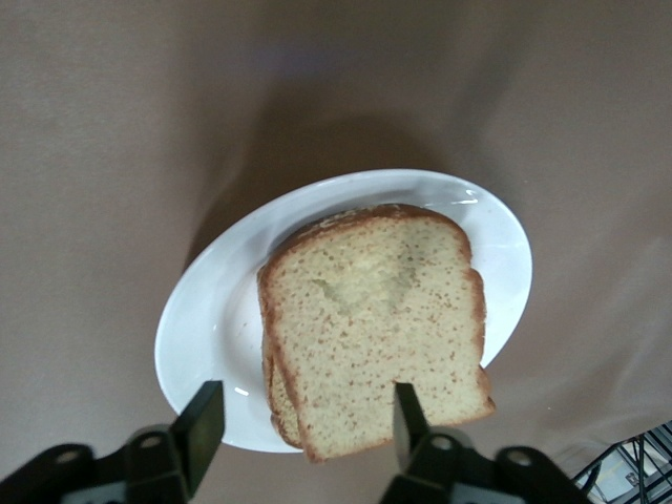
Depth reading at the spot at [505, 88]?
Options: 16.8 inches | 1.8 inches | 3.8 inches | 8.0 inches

8.0 inches

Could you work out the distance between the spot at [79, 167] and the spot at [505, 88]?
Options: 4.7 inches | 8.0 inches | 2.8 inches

8.0 inches

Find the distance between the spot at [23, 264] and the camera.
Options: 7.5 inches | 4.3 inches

7.5 inches

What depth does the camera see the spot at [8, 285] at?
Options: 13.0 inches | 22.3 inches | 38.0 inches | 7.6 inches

7.6 inches

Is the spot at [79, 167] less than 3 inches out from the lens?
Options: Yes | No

No

